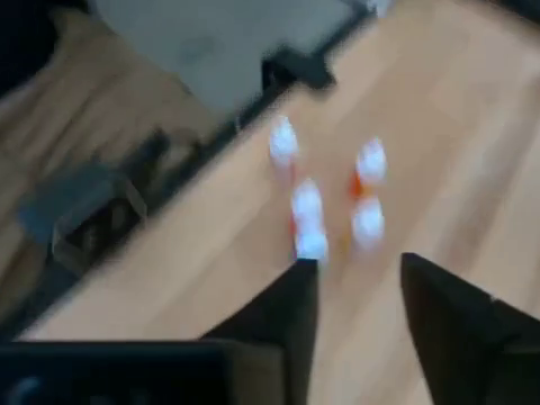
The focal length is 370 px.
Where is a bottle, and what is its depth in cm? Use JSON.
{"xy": [282, 140], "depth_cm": 22.0}
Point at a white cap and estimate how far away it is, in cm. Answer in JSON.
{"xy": [372, 158], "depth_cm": 22.2}
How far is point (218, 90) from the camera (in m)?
1.349
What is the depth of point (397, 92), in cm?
30.9
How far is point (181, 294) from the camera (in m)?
0.209
